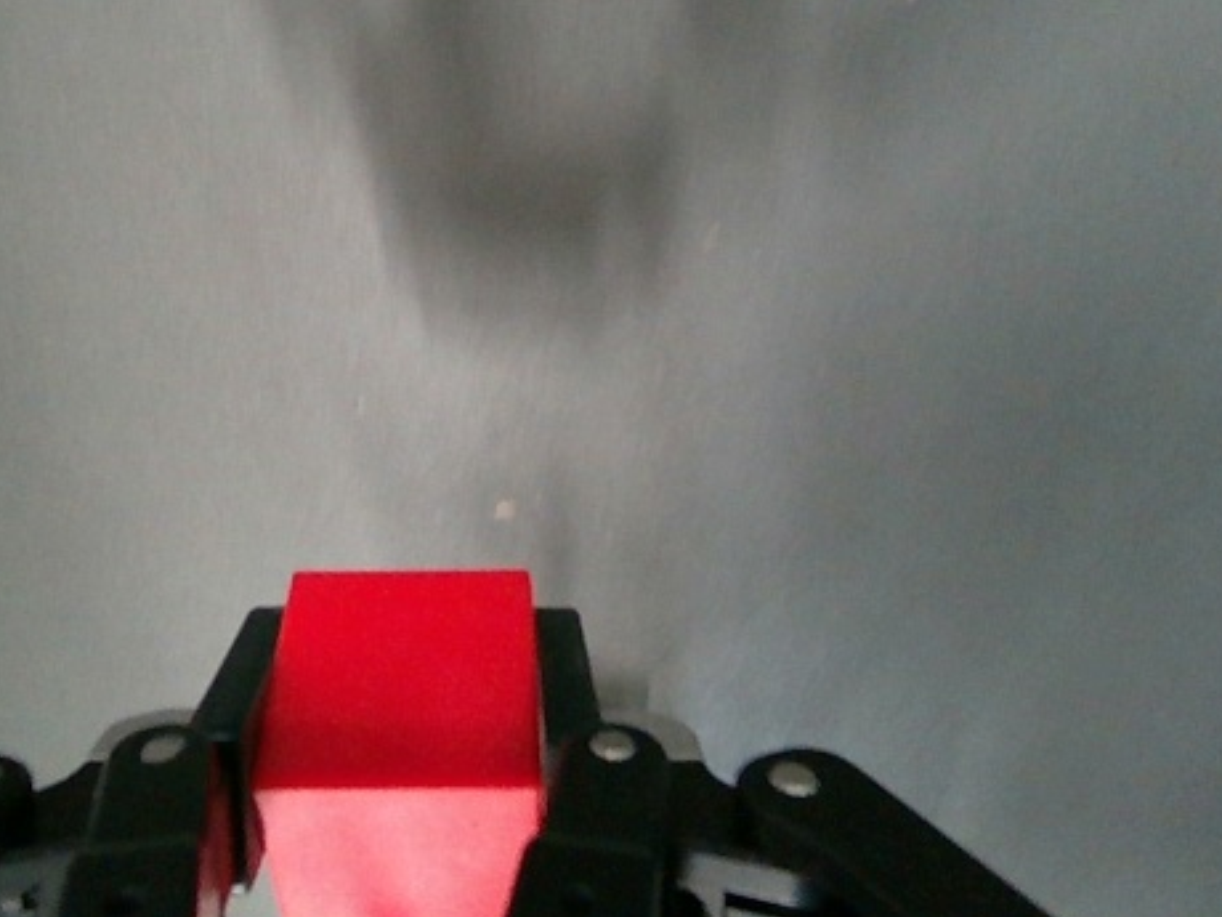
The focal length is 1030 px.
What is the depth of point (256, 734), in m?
0.12
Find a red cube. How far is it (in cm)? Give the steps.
Position in the image: (402, 740)
Edges: (251, 752), (545, 752)
Size in the image = 545 - 251 = 294 px
True size ≈ 3.5 cm
Distance = focal length × true size / size in the image = 1030 × 3.5 / 294 = 12.3 cm
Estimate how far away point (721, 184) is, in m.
0.18
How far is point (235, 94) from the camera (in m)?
0.18
